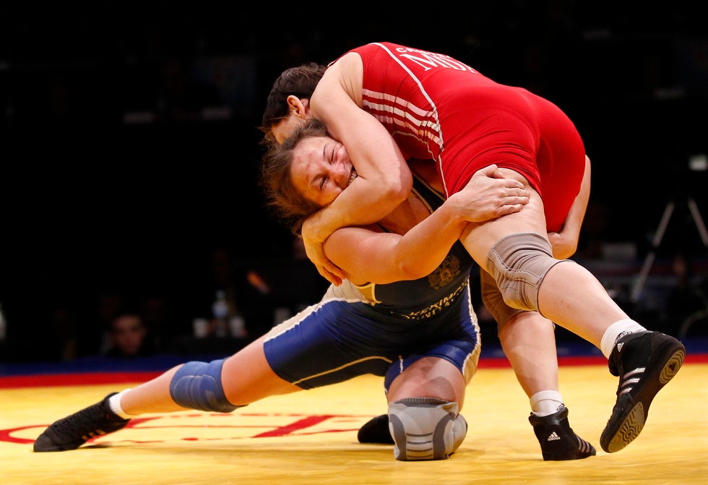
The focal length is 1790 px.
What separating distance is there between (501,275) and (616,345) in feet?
1.27

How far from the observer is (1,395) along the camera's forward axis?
779cm

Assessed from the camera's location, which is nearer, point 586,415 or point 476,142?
point 476,142

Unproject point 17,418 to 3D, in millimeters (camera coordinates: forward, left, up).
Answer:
(6355, 1193, -623)

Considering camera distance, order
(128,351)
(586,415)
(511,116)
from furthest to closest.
(128,351), (586,415), (511,116)

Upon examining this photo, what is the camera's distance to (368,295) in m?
4.47

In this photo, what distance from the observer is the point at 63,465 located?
14.2 ft

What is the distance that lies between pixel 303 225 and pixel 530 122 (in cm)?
71

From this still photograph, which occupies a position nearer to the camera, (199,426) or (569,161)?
(569,161)

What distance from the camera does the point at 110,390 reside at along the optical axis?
802 cm

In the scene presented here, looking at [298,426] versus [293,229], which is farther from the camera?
[298,426]

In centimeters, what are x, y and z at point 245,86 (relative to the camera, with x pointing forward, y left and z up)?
(1416, 85, 123)

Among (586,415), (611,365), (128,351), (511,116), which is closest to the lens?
(611,365)

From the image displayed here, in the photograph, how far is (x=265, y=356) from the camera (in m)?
4.73

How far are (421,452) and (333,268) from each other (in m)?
0.48

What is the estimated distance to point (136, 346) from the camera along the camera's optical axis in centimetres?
1150

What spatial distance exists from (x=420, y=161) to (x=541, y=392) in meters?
0.64

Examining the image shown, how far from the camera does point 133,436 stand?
5504 millimetres

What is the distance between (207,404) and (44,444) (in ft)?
1.57

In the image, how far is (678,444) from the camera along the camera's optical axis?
13.9 ft

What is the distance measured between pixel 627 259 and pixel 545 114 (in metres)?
8.89

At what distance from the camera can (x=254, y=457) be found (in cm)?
439

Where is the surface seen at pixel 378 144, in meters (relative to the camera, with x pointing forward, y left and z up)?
(3.88, -0.05, 0.21)
